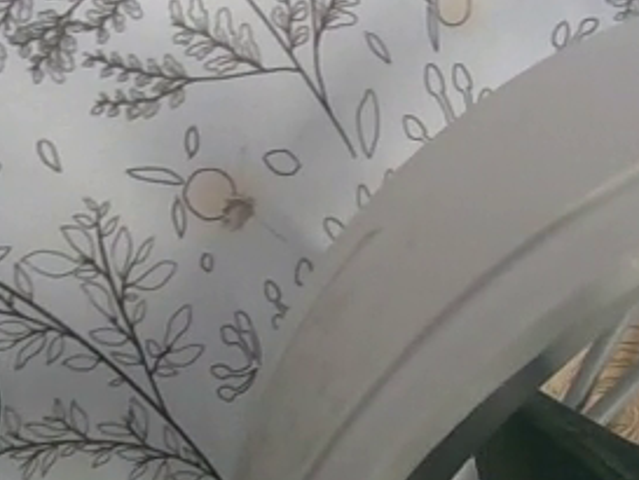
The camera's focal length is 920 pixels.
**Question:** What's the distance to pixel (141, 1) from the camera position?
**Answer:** The camera is 15.0 centimetres from pixel (141, 1).

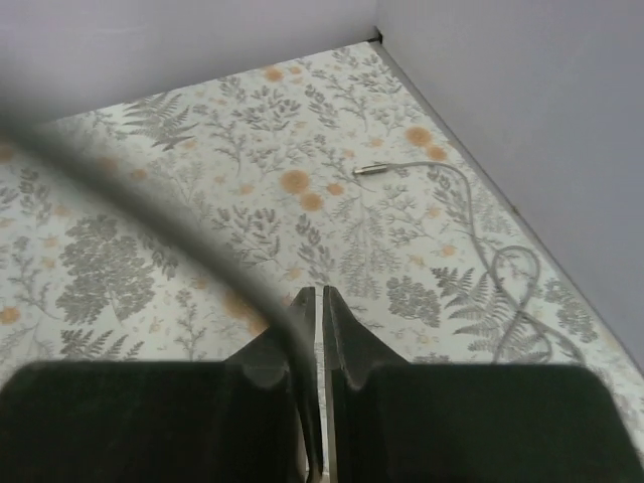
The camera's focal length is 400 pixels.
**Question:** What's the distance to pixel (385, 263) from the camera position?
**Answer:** The camera is 48.1 centimetres from pixel (385, 263).

